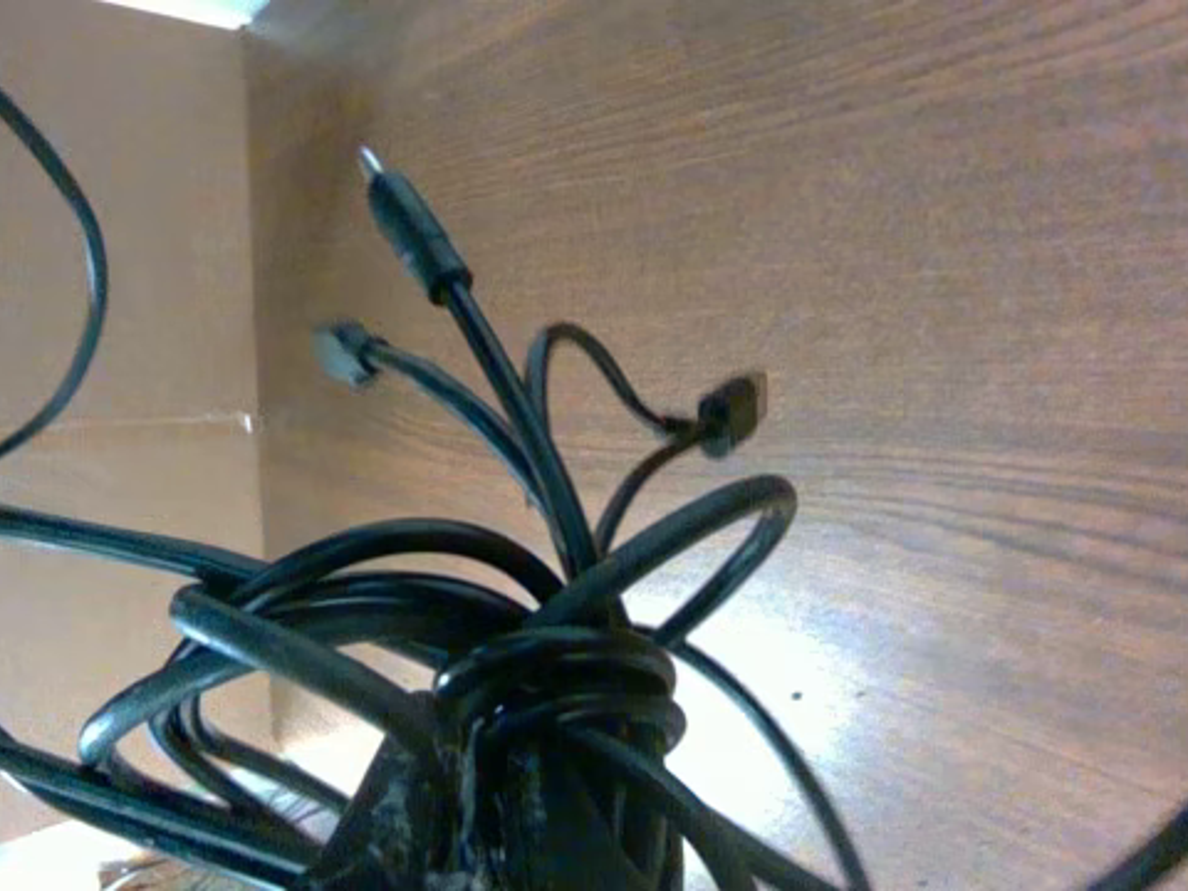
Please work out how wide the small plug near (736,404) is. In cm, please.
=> 3.0 cm
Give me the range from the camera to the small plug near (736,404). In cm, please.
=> 36.6 cm
